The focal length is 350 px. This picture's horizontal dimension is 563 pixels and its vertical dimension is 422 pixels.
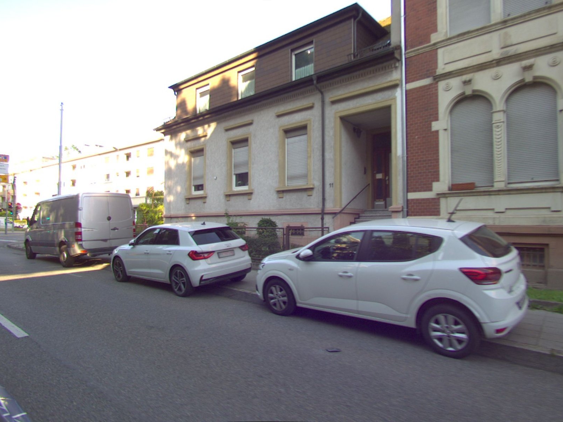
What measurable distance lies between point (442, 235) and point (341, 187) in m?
6.74

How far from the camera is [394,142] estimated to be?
9.82 metres

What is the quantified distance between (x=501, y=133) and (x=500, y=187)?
123 cm

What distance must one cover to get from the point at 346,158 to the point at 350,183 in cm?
79

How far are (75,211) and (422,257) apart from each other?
10.2m

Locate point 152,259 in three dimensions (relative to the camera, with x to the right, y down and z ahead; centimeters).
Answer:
(-279, 102, 752)

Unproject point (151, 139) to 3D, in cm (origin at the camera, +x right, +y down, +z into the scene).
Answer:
(-1814, -972, 4814)

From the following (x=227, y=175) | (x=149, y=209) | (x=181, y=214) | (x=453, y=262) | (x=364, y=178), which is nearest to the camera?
(x=453, y=262)

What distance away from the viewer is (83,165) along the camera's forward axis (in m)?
63.2

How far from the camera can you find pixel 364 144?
1231 centimetres

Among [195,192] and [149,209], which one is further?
[149,209]

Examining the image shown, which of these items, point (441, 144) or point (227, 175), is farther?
point (227, 175)

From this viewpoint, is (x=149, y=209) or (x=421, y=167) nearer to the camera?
(x=421, y=167)

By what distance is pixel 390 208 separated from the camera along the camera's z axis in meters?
11.4

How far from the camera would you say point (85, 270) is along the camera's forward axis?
10.4 m

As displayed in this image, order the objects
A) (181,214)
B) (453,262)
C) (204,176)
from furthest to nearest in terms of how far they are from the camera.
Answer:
(181,214) → (204,176) → (453,262)

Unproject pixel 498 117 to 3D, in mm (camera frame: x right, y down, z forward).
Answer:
(5016, -2113, 8296)

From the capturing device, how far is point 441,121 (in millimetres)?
9099

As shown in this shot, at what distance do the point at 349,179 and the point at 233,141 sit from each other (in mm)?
5341

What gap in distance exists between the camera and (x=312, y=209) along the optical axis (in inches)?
449

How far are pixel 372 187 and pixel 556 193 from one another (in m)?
5.41

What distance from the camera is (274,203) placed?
41.2 ft

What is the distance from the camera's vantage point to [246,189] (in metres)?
13.4
